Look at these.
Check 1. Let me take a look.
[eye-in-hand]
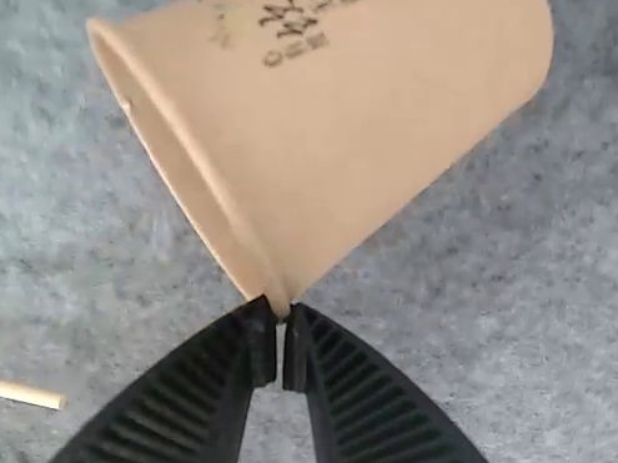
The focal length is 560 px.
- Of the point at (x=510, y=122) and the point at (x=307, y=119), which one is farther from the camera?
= point at (x=510, y=122)
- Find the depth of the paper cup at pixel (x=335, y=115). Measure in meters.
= 0.110
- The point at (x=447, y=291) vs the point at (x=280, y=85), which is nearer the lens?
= point at (x=280, y=85)
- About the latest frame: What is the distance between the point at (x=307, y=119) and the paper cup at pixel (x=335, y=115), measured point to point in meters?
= 0.006
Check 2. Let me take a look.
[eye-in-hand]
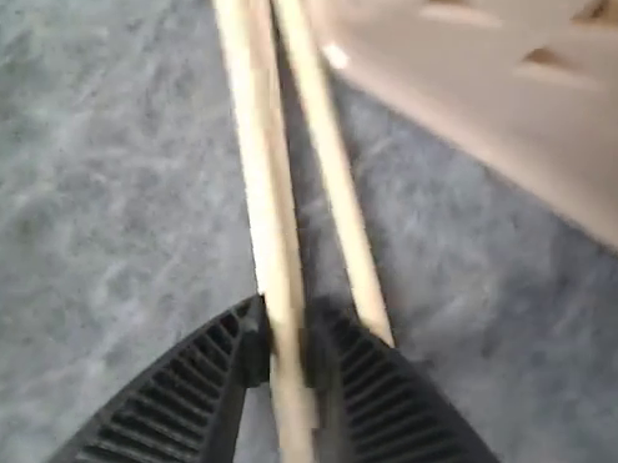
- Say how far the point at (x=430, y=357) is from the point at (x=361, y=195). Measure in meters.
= 0.039
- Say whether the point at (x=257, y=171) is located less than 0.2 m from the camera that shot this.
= yes
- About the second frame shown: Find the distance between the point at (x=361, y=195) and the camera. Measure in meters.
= 0.124
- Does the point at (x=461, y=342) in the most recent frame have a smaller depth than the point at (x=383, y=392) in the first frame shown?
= no
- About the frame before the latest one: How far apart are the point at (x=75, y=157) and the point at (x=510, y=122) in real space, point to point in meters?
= 0.144
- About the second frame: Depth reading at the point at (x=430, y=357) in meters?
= 0.123
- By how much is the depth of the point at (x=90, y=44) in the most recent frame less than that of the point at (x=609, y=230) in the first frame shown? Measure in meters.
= 0.069
